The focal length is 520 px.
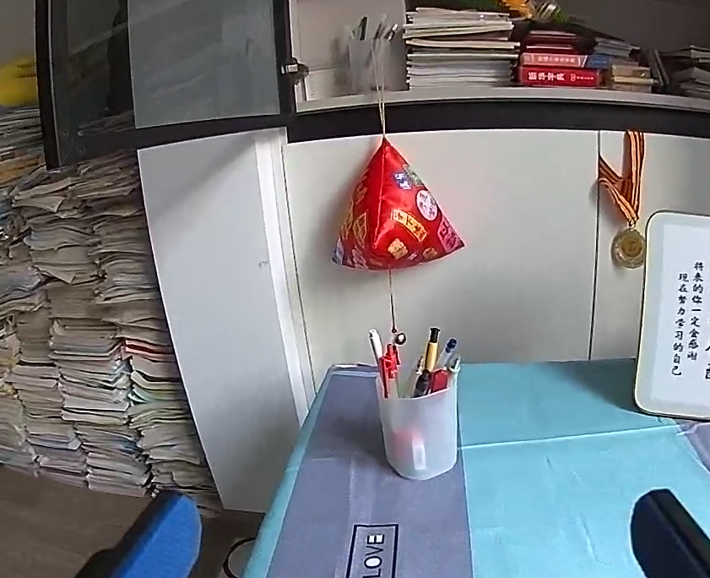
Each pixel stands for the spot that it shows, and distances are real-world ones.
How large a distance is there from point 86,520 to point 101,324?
0.545 m

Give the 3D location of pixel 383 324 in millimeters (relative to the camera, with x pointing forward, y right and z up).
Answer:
(921, 51, -64)

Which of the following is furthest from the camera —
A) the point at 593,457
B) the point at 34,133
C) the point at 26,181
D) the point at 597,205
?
the point at 34,133

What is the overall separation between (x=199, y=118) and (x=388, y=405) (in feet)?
1.335

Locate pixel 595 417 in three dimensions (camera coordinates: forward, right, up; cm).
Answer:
(52.8, 27.1, -14.3)

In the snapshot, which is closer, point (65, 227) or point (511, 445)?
point (511, 445)

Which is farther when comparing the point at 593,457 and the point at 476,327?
the point at 476,327

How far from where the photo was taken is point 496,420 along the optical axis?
0.551 metres

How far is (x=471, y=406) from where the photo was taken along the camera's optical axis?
1.927 ft

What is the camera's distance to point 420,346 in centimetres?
91.8

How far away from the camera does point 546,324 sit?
861 mm

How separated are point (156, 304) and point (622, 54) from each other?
3.455 feet

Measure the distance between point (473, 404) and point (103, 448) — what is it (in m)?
1.073

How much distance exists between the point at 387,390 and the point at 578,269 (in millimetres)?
520

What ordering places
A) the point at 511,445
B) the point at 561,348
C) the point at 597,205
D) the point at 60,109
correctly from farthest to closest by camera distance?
the point at 561,348 > the point at 597,205 > the point at 511,445 > the point at 60,109

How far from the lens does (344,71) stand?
0.876 m

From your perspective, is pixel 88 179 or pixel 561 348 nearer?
pixel 561 348

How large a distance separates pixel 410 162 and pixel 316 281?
26.6cm

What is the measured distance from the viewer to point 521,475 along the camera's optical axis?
0.458 m

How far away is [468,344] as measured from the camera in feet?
2.961

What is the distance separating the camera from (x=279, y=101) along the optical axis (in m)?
0.827

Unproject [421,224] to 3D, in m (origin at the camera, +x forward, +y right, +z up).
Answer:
(0.745, 0.095, 0.094)

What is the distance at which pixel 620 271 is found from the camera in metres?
0.805
